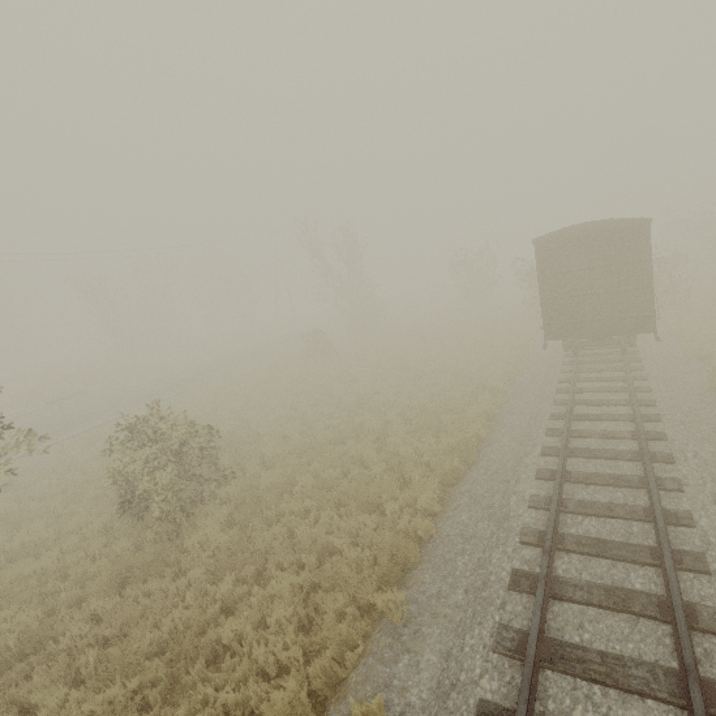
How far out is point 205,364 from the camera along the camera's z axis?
33352mm

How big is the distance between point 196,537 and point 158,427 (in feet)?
9.22

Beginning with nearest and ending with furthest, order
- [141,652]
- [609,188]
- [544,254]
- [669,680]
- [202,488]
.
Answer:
[669,680], [141,652], [202,488], [544,254], [609,188]

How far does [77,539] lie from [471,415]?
36.7ft

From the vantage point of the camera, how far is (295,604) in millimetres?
7210

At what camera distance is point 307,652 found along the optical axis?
665 cm

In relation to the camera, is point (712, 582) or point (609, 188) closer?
point (712, 582)

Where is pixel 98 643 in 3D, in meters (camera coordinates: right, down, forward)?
(-4.52, 4.97, 7.48)

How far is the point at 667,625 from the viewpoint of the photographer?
5215 mm

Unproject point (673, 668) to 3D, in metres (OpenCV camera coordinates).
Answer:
(3.47, 3.41, 4.67)

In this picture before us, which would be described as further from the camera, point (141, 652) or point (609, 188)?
point (609, 188)

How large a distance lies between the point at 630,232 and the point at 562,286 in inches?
99.0

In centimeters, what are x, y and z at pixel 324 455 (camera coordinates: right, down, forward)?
(-106, 306, 1323)

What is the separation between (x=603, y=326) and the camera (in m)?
14.2

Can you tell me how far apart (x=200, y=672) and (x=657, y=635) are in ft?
20.4

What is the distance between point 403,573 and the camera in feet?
24.8

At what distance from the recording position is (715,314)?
1974 centimetres

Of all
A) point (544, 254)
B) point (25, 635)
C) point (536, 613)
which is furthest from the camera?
point (544, 254)

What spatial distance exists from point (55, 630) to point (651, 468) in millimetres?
11356

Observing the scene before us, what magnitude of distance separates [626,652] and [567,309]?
1165 cm

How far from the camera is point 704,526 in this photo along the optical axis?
21.8 feet

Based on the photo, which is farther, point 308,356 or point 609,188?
point 609,188
